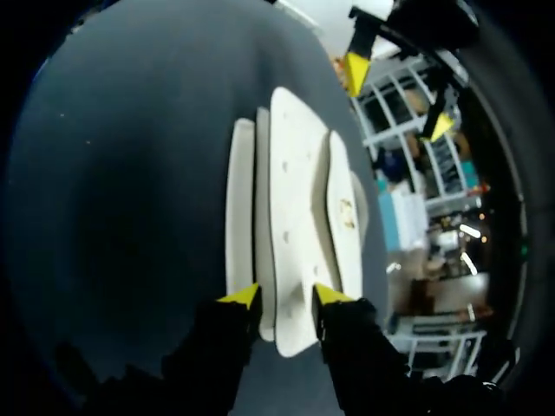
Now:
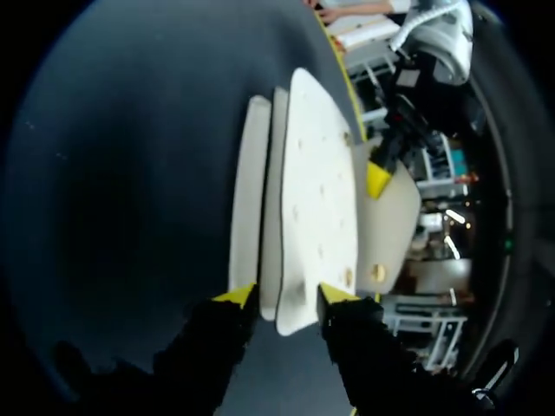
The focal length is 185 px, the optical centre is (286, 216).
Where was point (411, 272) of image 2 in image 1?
[428, 292]
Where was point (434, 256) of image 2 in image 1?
[451, 275]
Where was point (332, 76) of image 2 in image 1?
[333, 94]
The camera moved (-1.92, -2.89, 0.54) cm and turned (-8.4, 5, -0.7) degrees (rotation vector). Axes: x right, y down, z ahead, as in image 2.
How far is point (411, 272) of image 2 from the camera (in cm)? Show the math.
In image 1: (428, 292)
Lens distortion: too large to triangulate
Estimated depth ≈ 317.2 cm
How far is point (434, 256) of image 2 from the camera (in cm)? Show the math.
In image 1: (451, 275)
Lens distortion: too large to triangulate
Estimated depth ≈ 292.5 cm
